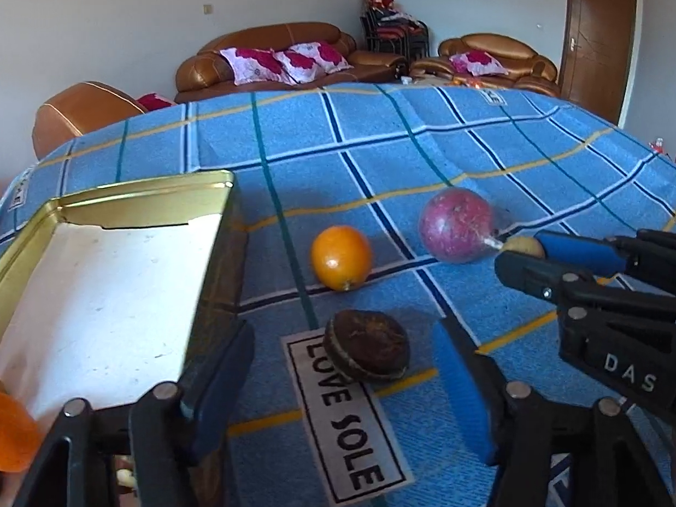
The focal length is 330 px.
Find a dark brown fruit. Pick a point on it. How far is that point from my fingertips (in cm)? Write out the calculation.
Where the fingertips would meet: pixel (341, 325), depth ≈ 13.1 cm
Dark brown fruit: pixel (365, 344), depth ≈ 14.0 cm
Ahead = object depth − fingertip depth = 14.0 − 13.1 = 0.9 cm
Right of the fingertips ≈ 1.0 cm
Down from the fingertips ≈ 1.1 cm
Distance = √(ahead² + right² + down²) = √(0.9² + 1.0² + 1.1²) = 1.7 cm
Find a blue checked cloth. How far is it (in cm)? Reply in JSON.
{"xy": [350, 154], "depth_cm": 31.7}
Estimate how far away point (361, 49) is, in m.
3.609
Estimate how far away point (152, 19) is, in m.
1.757
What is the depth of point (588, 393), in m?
0.131
